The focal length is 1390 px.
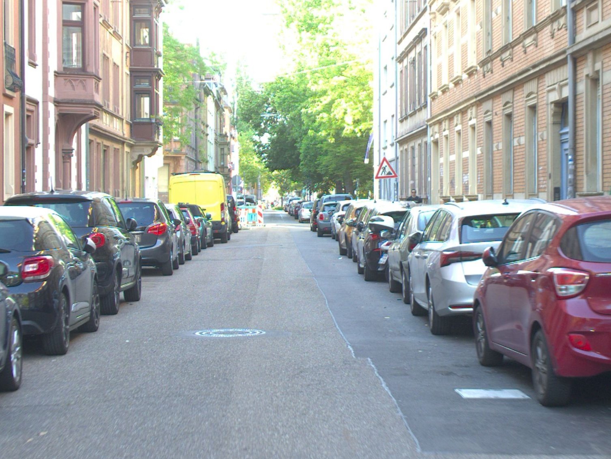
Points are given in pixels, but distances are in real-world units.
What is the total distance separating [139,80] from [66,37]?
2167 centimetres

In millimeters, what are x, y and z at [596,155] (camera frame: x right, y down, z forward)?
(5302, -1339, 25394)

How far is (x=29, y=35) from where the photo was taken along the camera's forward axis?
34616 mm

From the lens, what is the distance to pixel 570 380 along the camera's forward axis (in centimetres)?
986

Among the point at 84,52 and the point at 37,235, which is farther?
the point at 84,52

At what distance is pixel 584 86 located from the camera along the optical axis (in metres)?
25.9

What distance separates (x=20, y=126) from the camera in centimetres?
3396

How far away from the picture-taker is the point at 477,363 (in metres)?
12.7

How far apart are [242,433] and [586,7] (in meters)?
18.7

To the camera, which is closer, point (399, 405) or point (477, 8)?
point (399, 405)

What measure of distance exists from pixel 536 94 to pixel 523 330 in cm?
2100

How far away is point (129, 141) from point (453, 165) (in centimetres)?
1544

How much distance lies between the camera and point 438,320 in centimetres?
1538

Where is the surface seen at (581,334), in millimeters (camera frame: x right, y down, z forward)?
(1931, 727, 9765)

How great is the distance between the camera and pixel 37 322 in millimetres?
12959

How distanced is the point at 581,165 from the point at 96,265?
43.7 feet

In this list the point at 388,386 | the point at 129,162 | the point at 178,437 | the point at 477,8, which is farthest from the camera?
the point at 129,162

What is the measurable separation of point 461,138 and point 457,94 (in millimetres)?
1591

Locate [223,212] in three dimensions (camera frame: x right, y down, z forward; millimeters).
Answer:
(-2857, -599, 48668)

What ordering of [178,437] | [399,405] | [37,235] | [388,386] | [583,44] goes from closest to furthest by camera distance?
[178,437]
[399,405]
[388,386]
[37,235]
[583,44]

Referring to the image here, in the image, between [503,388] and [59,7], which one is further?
[59,7]

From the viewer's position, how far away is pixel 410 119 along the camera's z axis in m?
63.5

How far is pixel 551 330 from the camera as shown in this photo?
1045 centimetres
